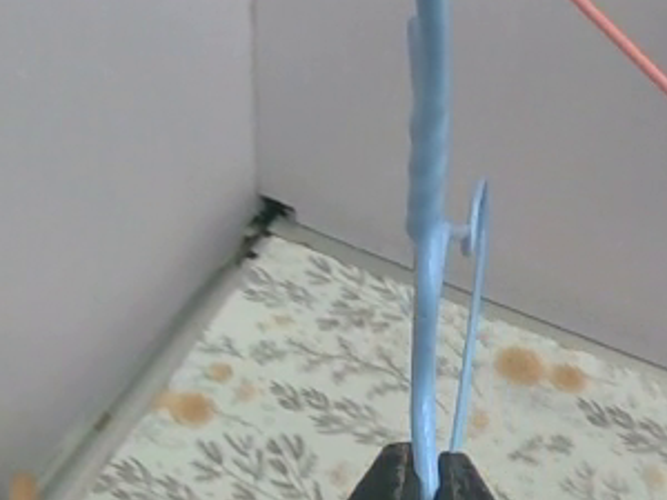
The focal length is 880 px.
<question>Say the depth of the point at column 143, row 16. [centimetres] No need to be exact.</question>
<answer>56 cm.</answer>
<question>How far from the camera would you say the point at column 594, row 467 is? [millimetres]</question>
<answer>624 mm.</answer>
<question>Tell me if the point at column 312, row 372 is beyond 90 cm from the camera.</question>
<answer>No.</answer>
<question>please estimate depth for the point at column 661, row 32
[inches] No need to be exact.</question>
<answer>22 in.</answer>
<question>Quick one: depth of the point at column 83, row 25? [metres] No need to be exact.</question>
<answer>0.52 m.</answer>
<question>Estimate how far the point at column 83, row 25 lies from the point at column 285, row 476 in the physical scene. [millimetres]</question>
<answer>312 mm.</answer>
